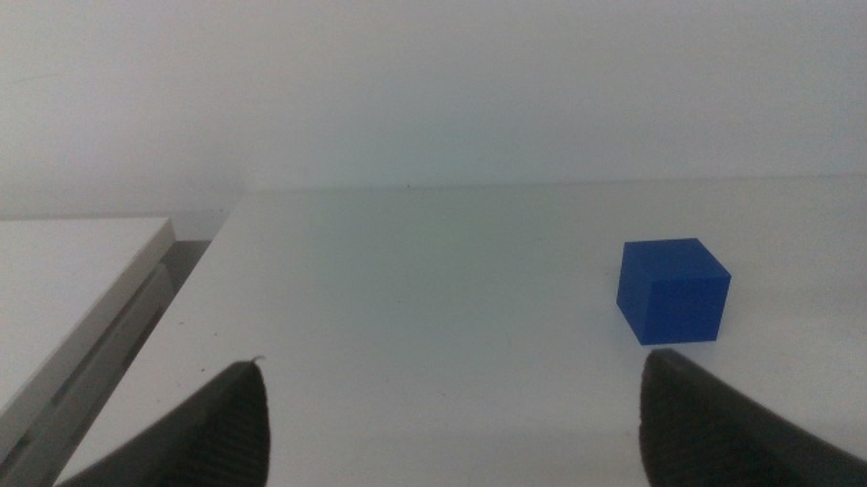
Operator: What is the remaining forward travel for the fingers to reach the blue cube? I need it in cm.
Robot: 24.5
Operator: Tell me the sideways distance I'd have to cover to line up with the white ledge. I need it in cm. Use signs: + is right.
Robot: -27.0
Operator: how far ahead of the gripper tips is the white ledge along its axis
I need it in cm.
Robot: 32.2
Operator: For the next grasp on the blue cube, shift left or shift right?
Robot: right
